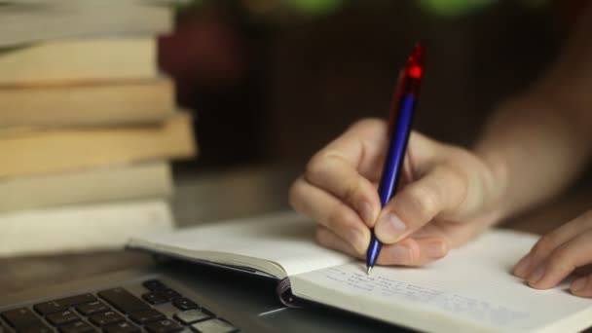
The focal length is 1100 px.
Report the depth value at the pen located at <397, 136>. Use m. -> about 0.646 metres
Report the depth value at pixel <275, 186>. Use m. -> about 0.952 metres
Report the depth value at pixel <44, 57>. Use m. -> about 0.727 metres
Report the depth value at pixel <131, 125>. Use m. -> about 0.770 metres
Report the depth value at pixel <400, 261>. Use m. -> about 0.608 metres
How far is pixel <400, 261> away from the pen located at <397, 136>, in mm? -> about 80 millimetres
